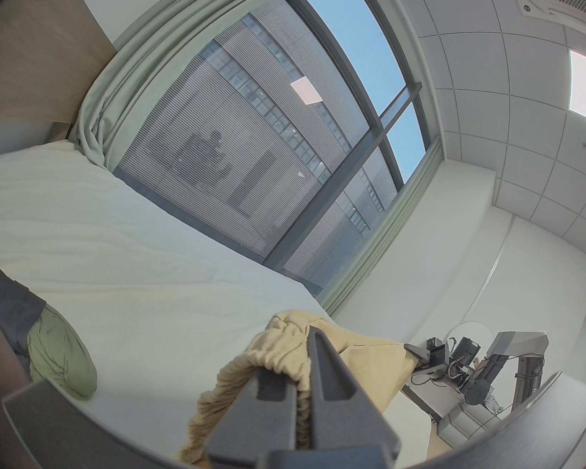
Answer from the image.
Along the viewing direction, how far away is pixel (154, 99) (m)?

Approx. 0.638 metres.

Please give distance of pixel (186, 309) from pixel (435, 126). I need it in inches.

Approx. 112.1 inches.

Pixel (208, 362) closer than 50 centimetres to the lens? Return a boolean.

True

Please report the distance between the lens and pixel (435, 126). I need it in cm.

Approx. 172.3 centimetres.

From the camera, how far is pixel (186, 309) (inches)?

Approx. 17.8 inches.

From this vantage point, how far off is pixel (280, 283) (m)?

Approx. 1.264 metres.

